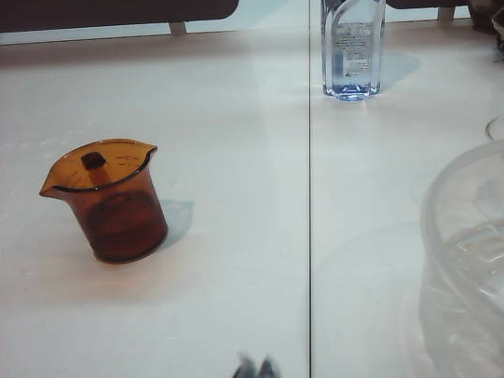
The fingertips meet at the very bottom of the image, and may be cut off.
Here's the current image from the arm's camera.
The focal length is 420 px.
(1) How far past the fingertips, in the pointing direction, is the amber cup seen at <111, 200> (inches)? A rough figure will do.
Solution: Something like 6 inches.
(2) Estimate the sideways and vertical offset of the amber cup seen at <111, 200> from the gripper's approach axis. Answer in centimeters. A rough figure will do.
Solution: Shift 10 centimeters left and 5 centimeters down.
